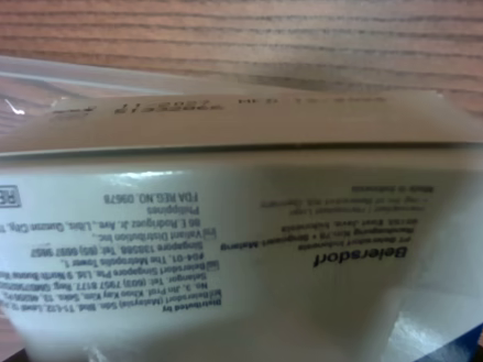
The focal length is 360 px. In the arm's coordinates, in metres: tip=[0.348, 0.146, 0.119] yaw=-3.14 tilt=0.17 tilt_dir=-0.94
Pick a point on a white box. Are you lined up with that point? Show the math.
White box: pixel (224, 241)
Going straight down, the gripper lands at: (274, 188)
Error right in the image ≈ 0.000 m
Error up in the image ≈ 0.040 m, ignoring height (the point only appears below the landing spot because of the viewpoint)
Image right, in the arm's axes = (cos(yaw), sin(yaw)) = (cos(-3.14), sin(-3.14)) = (-1.000, -0.002)
Image up, in the arm's axes = (-sin(yaw), cos(yaw)) = (0.002, -1.000)
Move = error right * image right + error up * image up = 0.000 * (-1.000, -0.002) + 0.040 * (0.002, -1.000) = (0.000, -0.040) m
New position = tip + move = (0.348, 0.146) + (0.000, -0.040) = (0.348, 0.106) m
Length of the move = sqrt(0.000^2 + (-0.040)^2) = 0.040 m
Lined up (within 0.02 m)? 0.040 >= 0.02, so no
